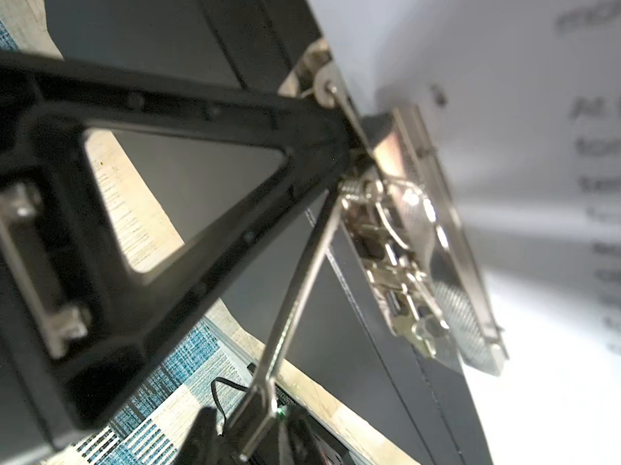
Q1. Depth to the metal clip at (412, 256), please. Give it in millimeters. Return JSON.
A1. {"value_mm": 99}

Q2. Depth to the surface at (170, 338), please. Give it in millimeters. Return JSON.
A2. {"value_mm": 64}

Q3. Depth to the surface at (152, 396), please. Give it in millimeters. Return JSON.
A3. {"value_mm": 644}

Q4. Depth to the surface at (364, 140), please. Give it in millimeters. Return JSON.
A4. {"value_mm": 88}

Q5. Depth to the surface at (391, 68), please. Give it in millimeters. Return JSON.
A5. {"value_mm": 74}

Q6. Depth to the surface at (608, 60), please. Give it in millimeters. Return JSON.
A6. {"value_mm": 54}

